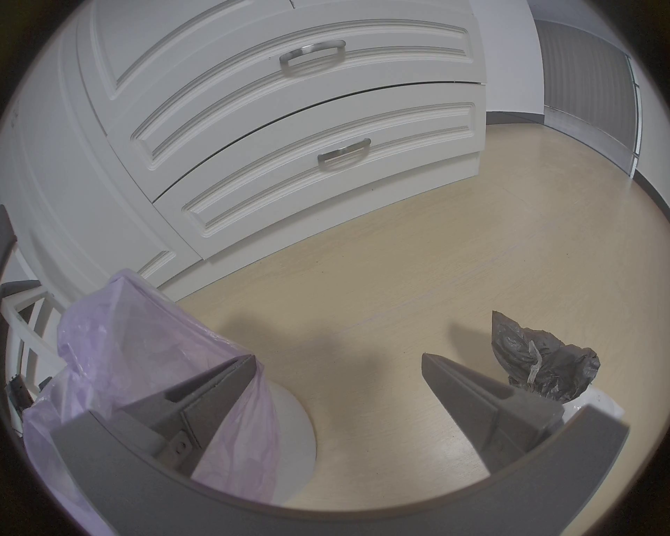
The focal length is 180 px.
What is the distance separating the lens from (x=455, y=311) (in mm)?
230

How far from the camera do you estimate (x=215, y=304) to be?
1.314 feet

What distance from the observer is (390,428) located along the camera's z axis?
0.166 metres

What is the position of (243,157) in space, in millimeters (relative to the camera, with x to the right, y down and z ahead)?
(-165, -199, 273)

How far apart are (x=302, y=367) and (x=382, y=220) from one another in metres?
0.343

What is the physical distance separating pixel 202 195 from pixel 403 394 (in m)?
0.471

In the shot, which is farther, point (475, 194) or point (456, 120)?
point (475, 194)

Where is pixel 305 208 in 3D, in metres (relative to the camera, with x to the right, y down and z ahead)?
(-0.065, -0.132, 0.385)

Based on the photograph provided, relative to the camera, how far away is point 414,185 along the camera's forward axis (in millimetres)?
406

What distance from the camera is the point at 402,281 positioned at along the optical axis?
292 mm

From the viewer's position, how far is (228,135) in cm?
23.7

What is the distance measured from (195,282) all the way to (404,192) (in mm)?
621

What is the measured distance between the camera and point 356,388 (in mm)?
211

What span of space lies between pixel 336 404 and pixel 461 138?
23.26 inches

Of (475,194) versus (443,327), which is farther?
(475,194)

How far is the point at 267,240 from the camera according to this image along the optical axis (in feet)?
1.373

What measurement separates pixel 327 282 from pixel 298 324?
0.093 m

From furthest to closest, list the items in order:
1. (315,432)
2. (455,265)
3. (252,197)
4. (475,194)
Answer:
(475,194)
(252,197)
(455,265)
(315,432)

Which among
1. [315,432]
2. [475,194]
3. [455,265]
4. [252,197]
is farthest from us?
[475,194]

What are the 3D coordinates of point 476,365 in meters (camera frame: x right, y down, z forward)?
(0.179, 0.123, 0.176)

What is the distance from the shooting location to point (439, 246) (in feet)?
1.019

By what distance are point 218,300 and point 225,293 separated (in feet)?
0.088
